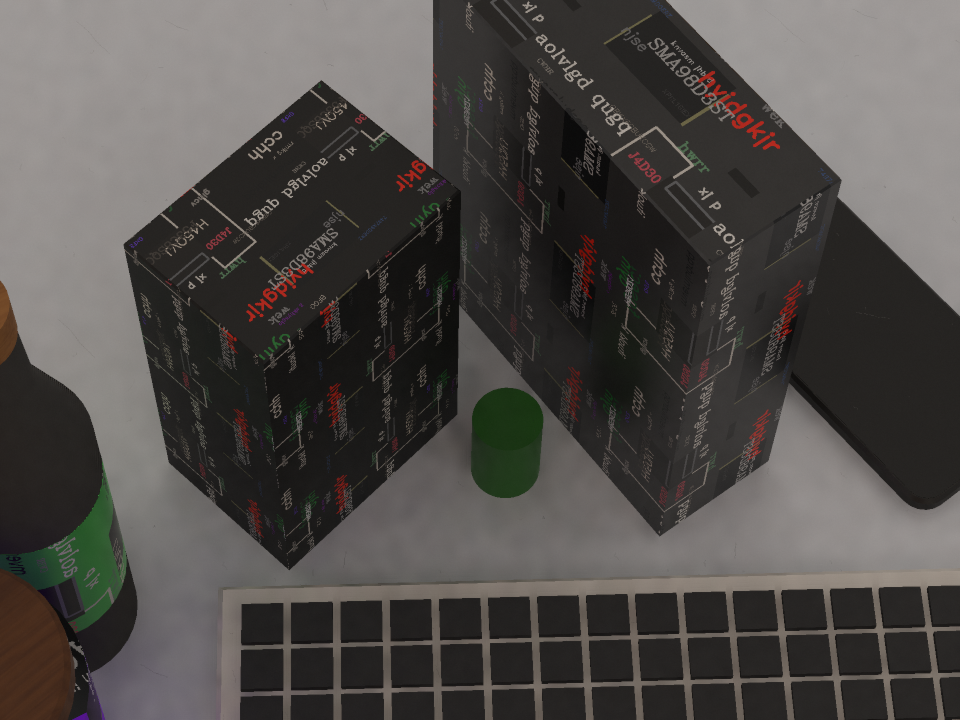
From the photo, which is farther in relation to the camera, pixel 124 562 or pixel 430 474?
pixel 430 474

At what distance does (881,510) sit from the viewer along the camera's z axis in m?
0.980

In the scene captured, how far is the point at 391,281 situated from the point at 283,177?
0.172 feet

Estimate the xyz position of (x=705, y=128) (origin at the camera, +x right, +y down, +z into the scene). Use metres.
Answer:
(0.076, -0.078, 0.819)

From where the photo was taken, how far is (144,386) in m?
1.002

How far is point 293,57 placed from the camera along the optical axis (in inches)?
42.76

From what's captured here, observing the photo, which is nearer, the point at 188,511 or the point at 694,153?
the point at 694,153

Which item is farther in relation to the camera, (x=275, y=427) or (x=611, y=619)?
(x=611, y=619)

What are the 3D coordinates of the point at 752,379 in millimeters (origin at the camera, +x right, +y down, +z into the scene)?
(101, 7, 902)

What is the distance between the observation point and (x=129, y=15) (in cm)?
109.6

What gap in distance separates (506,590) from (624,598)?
0.150ft

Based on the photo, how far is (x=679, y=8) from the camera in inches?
43.43

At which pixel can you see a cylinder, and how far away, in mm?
[506, 442], 945 mm

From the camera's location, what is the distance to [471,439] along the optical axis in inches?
39.08

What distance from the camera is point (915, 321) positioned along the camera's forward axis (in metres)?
1.014

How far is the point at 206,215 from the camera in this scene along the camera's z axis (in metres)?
0.846

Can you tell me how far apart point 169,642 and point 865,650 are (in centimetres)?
26.9

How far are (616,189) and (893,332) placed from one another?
23.1 centimetres
